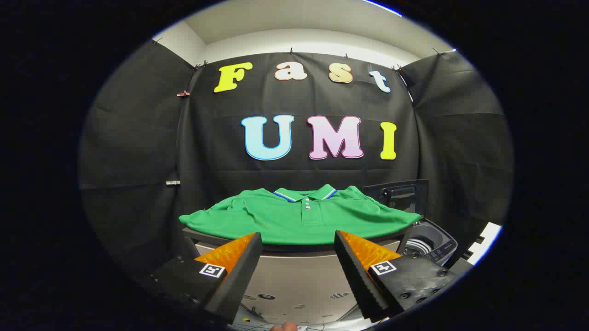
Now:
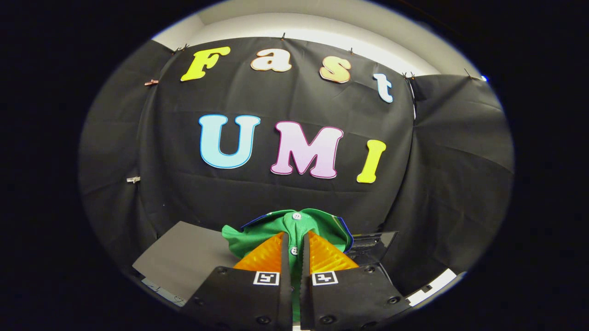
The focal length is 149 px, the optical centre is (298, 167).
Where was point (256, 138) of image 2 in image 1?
[293, 132]
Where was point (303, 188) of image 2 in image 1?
[338, 170]
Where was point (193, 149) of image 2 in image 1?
[237, 147]
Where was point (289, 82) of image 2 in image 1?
[309, 87]
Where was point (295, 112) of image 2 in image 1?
[319, 109]
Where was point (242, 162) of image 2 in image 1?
[285, 153]
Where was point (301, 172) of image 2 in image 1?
[334, 155]
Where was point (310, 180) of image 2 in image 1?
[343, 161]
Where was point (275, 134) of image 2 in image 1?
[308, 126]
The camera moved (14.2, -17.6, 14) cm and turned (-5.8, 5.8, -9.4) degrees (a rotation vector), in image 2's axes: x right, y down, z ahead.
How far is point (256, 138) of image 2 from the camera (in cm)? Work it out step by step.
In image 1: (293, 132)
Lens distortion: too large to triangulate
Depth ≈ 68.3 cm
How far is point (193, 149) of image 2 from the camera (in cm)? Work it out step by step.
In image 1: (237, 147)
Lens distortion: too large to triangulate
Depth ≈ 62.6 cm
